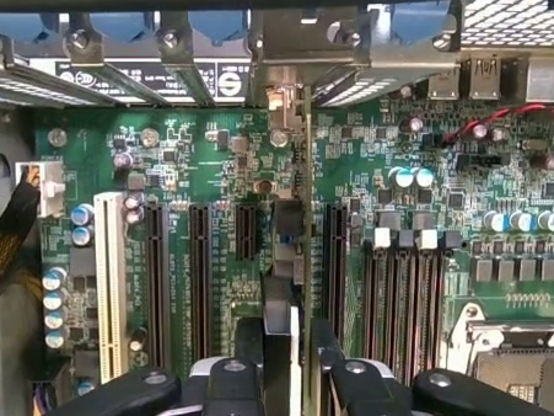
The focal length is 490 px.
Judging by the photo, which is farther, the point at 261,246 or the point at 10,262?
the point at 261,246

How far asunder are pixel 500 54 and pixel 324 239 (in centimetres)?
10.4

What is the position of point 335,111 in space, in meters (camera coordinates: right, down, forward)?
(0.026, -0.044, 0.221)

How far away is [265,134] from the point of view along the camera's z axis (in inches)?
8.65

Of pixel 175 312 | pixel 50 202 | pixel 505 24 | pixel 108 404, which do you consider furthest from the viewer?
pixel 175 312

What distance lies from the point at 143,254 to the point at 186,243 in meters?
0.020

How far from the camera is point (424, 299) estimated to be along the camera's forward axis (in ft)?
0.760

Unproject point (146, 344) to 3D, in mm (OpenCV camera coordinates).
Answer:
(-61, 63, 222)

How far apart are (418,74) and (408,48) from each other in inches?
0.49

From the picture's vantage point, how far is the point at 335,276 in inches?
8.81

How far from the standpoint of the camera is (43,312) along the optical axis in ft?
0.711

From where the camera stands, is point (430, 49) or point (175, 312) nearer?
point (430, 49)

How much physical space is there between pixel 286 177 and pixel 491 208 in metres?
0.097

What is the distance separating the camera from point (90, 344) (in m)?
0.222

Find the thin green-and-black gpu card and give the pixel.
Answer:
(286,310)

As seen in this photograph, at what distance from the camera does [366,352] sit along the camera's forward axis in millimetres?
232

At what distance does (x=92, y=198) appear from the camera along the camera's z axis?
0.216 m

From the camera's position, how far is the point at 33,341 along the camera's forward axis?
0.734ft

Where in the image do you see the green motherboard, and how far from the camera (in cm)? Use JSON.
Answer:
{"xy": [175, 164], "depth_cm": 21.8}
